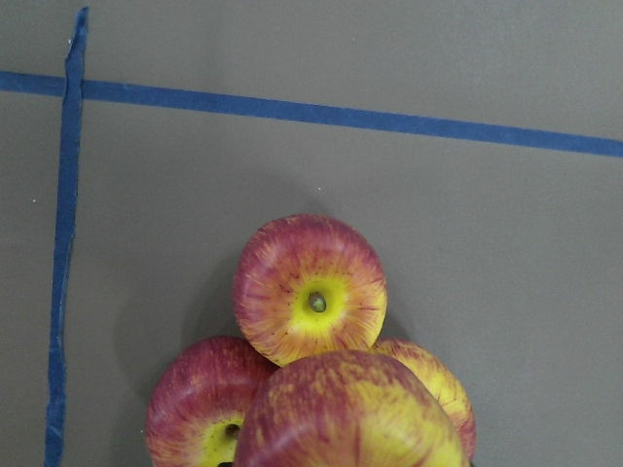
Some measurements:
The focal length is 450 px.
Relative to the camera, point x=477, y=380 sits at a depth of 10 in.
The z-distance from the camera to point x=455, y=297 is 10 in.
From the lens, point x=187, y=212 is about 9 in away.
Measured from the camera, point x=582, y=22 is 10 in away.
